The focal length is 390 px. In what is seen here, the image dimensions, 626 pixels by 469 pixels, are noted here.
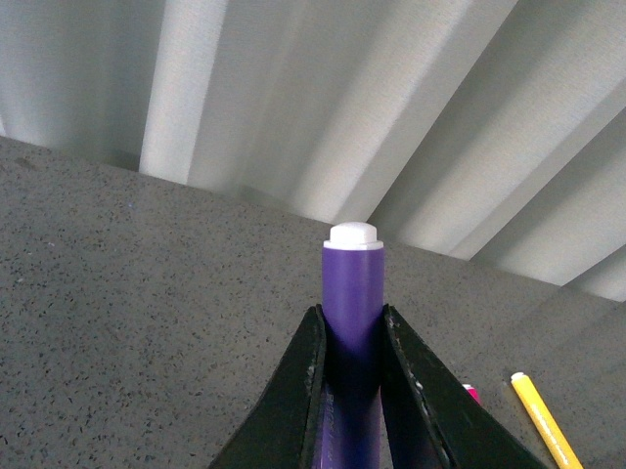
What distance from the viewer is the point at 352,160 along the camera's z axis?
15.06 inches

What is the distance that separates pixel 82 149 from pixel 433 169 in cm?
35.2

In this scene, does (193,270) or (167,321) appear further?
(193,270)

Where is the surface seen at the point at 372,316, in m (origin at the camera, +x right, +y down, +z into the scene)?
(0.013, 0.017, 0.089)

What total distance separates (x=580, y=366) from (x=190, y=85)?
0.491 meters

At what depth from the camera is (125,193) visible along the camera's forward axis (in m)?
0.330

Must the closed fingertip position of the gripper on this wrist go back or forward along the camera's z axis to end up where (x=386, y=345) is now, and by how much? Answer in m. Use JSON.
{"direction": "back", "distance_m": 0.018}

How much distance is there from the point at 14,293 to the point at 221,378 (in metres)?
0.136

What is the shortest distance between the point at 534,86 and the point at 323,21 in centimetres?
19.4

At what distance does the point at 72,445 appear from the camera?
7.66 inches

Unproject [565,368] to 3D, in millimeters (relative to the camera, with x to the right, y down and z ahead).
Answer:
(273, 139, 418)

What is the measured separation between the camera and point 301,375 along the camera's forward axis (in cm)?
7.2

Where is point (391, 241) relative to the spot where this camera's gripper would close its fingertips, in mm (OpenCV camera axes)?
(81, -20, 346)

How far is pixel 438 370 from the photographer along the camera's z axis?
0.243 ft

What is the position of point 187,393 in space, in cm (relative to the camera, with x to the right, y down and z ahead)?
(-7.6, 9.3, 23.5)

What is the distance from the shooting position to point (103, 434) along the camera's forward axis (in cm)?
20.3

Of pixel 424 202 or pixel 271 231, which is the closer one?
pixel 271 231

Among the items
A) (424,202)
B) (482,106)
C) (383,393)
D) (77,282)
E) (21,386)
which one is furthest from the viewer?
(424,202)

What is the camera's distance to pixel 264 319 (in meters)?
0.297

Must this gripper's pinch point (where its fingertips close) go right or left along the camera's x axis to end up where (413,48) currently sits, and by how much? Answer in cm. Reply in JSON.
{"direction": "right", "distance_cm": 7.1}

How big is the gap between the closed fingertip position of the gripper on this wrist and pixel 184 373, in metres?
0.178

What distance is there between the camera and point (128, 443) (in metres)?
0.205

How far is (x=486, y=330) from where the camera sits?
1.327 ft

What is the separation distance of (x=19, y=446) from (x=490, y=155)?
0.419m

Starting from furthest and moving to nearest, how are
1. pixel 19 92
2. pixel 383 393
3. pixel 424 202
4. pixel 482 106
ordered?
1. pixel 424 202
2. pixel 482 106
3. pixel 19 92
4. pixel 383 393

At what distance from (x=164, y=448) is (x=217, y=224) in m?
0.190
